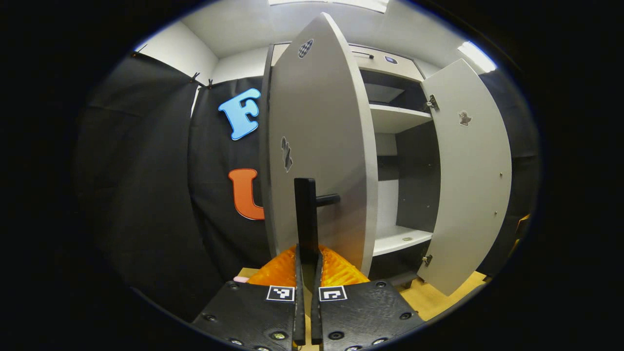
What's the z-distance of point (330, 187) from the camera? Answer in cm. Roughly is fine.

15 centimetres

camera to point (332, 199) longer than camera to point (399, 97)? Write 1 for yes and 0 for no.

0

How much distance lies between point (399, 97) and point (332, 199), point to point? Answer in cm. Roughly is fine.

64 centimetres

